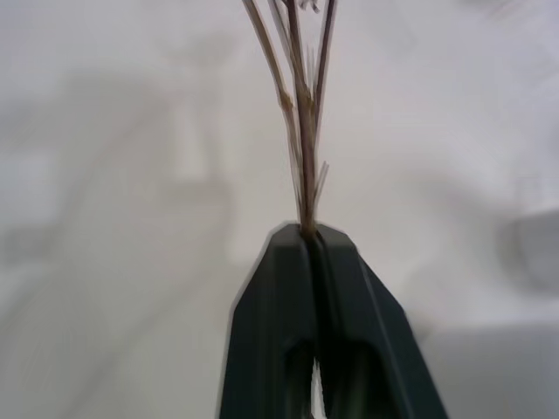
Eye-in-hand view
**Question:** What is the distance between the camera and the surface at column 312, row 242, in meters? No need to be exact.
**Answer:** 0.08

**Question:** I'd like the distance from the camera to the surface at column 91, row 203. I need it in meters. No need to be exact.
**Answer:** 0.15

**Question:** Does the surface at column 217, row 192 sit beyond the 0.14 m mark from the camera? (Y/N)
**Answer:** Y.

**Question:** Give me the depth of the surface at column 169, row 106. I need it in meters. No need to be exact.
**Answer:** 0.18

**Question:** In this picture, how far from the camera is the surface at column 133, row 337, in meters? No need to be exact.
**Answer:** 0.14

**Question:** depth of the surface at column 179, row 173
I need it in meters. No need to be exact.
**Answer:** 0.17

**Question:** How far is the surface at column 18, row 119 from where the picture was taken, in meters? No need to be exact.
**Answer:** 0.15

